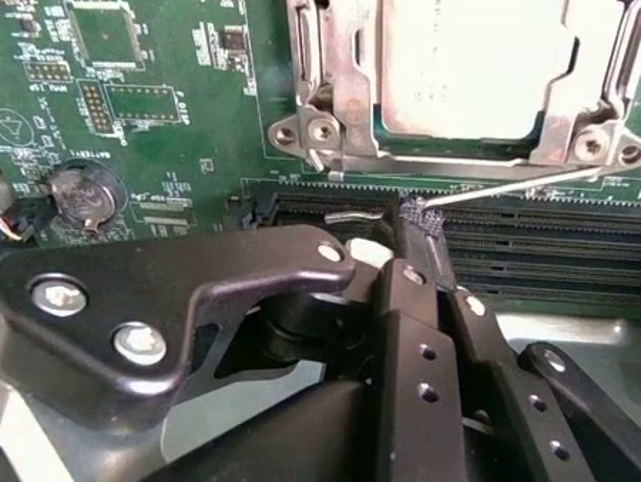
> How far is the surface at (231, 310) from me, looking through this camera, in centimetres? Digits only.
9.6
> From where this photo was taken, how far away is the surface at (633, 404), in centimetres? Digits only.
16.4
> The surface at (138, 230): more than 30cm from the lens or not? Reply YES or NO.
NO
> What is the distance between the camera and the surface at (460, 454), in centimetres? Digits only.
7.1
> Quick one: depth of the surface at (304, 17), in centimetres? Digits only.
13.4
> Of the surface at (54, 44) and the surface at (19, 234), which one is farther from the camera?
surface at (19, 234)
